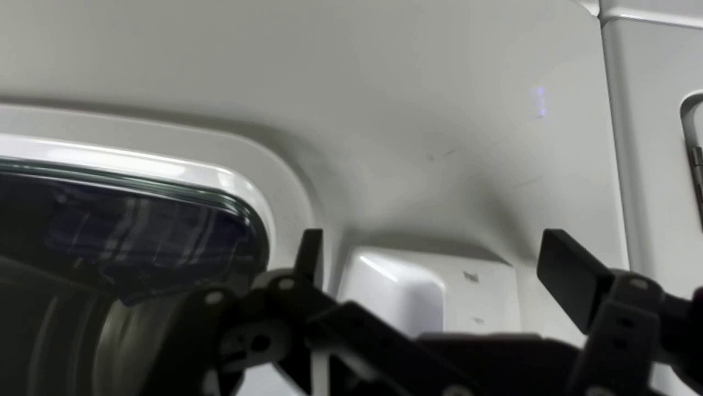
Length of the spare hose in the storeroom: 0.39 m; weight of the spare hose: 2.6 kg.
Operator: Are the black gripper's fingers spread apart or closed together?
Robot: Spread apart
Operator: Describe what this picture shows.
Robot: A black robot gripper is held in front of a pale, glossy panel with a dark rounded window on the left and a white raised block near the bottom.
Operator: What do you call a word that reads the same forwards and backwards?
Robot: A word that reads the same in both directions is called a palindrome.
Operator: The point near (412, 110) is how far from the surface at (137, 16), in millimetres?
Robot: About 213 millimeters
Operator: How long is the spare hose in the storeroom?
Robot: 0.39 m
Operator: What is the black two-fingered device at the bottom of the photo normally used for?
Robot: Gripping and holding objects
